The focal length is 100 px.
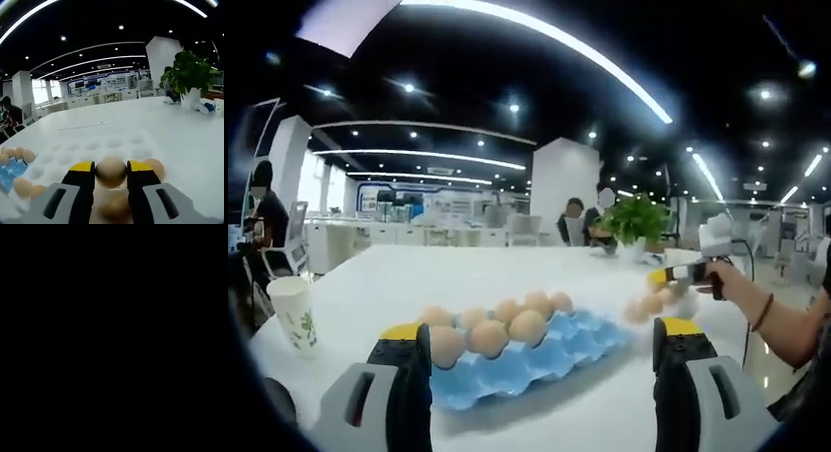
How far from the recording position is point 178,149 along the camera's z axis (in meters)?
0.190

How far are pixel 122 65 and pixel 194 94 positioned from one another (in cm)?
570.4

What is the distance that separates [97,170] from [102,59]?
5.418 m

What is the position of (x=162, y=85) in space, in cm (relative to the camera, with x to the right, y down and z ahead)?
(35.7, -18.9, 61.4)

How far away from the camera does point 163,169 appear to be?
0.108 meters

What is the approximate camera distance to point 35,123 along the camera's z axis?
0.690 meters

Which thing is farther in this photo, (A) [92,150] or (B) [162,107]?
(B) [162,107]

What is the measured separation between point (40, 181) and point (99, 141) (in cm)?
17.9

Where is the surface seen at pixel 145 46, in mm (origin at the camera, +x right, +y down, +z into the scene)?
(1472, -2911, 3469)

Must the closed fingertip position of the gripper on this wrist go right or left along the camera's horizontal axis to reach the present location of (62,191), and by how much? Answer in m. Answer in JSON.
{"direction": "left", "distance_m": 0.043}

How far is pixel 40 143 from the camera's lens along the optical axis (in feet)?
1.040

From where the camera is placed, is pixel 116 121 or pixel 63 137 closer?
pixel 63 137

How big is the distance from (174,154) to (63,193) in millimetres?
229

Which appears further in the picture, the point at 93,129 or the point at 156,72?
the point at 156,72

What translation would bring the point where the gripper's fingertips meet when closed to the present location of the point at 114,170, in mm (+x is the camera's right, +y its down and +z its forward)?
(-8, -1, -39)

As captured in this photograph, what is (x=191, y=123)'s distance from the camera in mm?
296

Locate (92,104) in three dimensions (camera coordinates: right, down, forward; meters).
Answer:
(-0.550, -0.216, 2.702)

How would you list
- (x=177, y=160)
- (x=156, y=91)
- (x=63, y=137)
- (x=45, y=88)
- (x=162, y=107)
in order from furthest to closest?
1. (x=45, y=88)
2. (x=156, y=91)
3. (x=162, y=107)
4. (x=63, y=137)
5. (x=177, y=160)

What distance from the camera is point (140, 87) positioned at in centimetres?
285.0

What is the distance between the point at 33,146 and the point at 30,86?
15.703ft

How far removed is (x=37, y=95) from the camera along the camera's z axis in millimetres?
4436

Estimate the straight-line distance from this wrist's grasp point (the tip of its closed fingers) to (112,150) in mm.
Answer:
80

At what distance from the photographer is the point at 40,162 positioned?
0.522 ft

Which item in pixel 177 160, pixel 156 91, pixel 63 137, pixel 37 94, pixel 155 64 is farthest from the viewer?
pixel 37 94

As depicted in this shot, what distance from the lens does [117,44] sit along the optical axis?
3569 mm

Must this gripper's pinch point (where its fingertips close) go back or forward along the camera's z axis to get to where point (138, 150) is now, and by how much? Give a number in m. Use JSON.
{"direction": "forward", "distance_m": 0.066}

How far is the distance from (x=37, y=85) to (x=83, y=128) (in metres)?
6.150
